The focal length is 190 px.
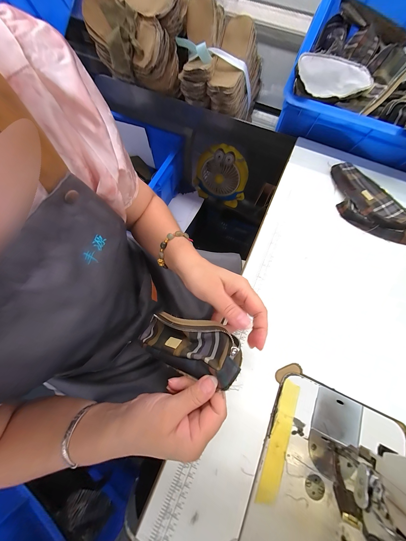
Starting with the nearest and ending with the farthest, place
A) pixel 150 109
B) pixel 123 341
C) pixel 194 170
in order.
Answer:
pixel 123 341
pixel 150 109
pixel 194 170

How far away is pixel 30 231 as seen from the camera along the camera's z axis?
165 millimetres

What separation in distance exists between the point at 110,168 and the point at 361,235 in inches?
18.17

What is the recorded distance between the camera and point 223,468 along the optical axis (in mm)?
238

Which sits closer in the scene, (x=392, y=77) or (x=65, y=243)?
(x=65, y=243)

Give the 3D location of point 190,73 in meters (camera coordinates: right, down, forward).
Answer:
(-0.028, -0.450, 0.423)

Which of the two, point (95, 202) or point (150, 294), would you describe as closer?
point (95, 202)

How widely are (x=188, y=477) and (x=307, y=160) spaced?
62.3 cm

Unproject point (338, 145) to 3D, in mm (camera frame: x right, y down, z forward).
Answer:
(327, -302, 448)

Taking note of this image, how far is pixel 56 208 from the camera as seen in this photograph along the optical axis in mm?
182

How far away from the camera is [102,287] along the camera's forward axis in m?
0.253

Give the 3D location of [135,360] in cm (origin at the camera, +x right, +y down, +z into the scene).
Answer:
(-15.1, 20.2, 41.6)

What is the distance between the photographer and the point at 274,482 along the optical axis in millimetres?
235

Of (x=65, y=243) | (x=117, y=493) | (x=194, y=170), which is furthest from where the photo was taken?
(x=194, y=170)

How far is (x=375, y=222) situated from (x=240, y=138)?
43.1 cm

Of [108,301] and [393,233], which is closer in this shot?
[108,301]

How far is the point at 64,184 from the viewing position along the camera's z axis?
0.589 ft

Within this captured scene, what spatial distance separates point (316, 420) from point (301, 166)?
488 mm

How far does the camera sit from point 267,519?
8.71 inches

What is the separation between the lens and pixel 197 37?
0.441m

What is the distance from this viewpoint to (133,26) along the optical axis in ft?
1.372

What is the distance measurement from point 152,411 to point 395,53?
77.0cm

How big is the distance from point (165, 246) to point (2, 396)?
254mm
